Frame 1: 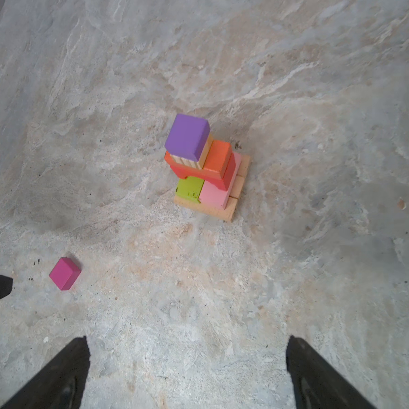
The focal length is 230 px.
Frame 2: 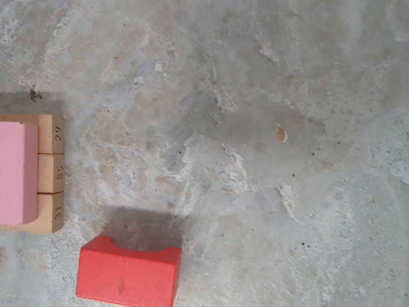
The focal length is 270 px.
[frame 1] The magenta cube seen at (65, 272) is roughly 0.034 m across.
